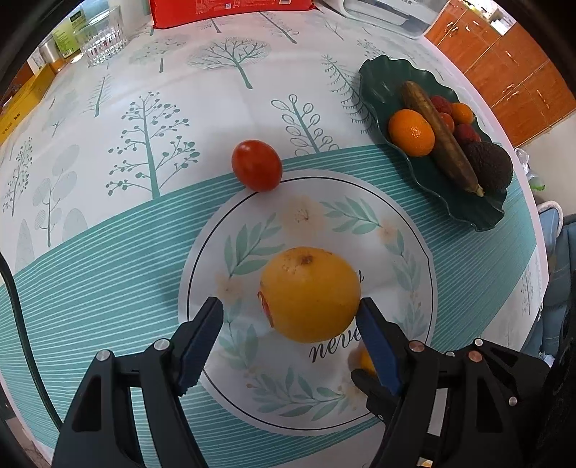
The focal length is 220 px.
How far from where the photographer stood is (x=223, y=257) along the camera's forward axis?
0.14 metres

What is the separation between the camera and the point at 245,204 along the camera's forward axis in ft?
0.48

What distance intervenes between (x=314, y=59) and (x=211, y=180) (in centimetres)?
19.7

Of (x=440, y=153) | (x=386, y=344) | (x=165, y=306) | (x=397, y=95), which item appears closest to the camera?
(x=386, y=344)

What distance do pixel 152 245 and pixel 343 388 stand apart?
6.65 inches

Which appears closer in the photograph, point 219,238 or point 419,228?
point 219,238

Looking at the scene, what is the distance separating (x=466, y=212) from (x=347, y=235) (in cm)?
13.3

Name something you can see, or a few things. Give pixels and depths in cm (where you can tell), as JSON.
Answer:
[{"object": "red tomato", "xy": [256, 165], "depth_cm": 12.4}, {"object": "dark green leaf-shaped dish", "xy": [381, 83], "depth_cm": 17.8}, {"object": "red box", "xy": [230, 11]}, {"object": "big yellow-orange fruit", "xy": [309, 293], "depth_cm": 9.5}, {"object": "drinking glass", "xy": [102, 37]}]

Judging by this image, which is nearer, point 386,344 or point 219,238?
point 386,344

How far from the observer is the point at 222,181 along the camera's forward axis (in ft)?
0.48

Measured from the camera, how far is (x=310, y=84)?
0.589 ft

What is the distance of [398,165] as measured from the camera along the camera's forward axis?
17.6cm

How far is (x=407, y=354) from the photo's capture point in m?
0.07

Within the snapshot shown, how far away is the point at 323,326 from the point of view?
0.319 feet

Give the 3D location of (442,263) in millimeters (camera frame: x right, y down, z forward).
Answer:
(142, 18, 166)

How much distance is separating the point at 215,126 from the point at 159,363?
6.55 inches

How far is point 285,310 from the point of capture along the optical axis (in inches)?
3.83

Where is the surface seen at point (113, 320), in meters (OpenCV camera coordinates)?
(-0.123, 0.054, 0.115)
